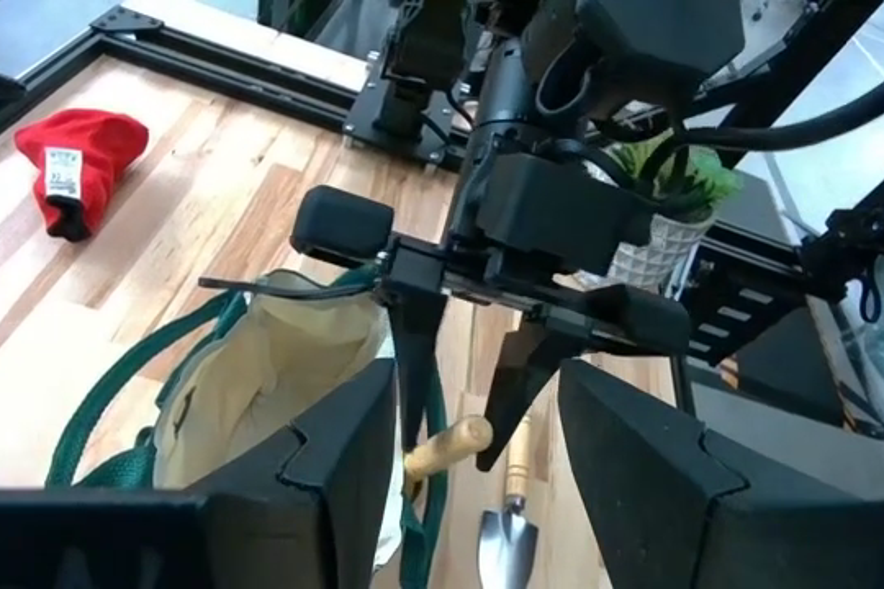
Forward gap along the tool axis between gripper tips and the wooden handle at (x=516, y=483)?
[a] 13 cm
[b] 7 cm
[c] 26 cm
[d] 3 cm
c
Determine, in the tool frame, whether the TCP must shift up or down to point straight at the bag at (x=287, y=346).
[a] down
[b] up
a
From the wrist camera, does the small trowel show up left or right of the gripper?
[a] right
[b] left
a
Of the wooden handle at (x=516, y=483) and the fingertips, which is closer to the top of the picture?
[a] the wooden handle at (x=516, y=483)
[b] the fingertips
b
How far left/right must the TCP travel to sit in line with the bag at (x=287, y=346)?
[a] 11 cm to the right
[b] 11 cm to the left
b
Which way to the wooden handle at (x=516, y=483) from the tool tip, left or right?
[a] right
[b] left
a
